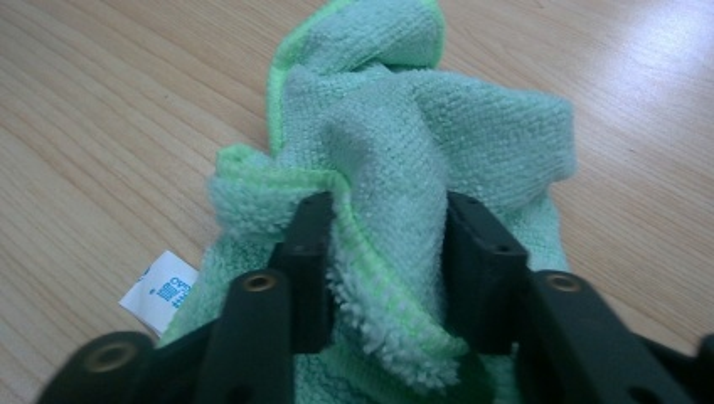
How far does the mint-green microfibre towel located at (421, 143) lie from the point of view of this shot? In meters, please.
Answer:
0.093m or so.
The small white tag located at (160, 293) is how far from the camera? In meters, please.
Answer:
I'd estimate 0.110m.
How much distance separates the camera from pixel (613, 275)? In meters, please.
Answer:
0.123m, roughly.
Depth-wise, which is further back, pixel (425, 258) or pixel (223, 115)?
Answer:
I'd go with pixel (223, 115).
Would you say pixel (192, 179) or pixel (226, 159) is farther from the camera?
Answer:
Pixel (192, 179) is more distant.
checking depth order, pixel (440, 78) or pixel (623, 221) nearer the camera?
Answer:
The nearer one is pixel (440, 78).
